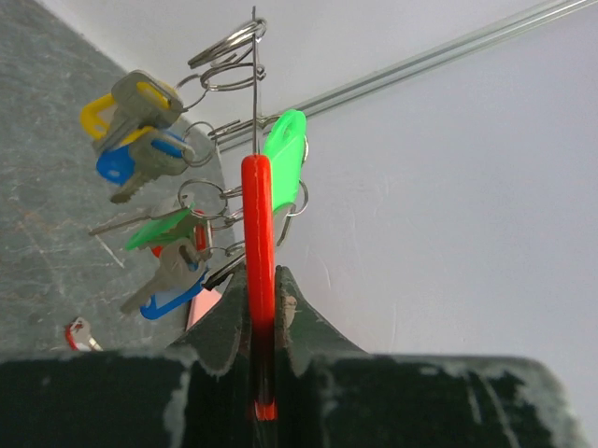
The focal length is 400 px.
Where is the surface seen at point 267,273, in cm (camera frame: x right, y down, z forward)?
(-0.8, 1.2, 9.6)

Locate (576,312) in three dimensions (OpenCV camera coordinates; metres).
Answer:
(0.438, 0.140, 0.667)

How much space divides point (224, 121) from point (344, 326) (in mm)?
492

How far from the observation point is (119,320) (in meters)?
0.454

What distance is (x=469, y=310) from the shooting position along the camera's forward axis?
714 millimetres

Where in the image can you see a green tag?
(284, 154)

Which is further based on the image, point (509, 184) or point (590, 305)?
point (509, 184)

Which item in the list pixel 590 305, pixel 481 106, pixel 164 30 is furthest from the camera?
pixel 481 106

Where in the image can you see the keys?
(138,131)

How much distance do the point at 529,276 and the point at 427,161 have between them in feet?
0.875

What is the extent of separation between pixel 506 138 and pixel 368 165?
25.0 centimetres

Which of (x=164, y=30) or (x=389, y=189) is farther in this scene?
(x=389, y=189)

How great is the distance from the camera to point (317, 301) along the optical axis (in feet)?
2.623

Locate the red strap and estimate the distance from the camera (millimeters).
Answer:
(257, 234), 91 millimeters

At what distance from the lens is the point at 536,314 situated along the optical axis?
0.682m

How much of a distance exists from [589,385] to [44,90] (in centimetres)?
86.3

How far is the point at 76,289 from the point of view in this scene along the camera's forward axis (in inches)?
16.10

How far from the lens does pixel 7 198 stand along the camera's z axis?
14.27 inches

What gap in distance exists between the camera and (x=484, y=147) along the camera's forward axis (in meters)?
0.766

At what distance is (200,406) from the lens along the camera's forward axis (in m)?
0.037
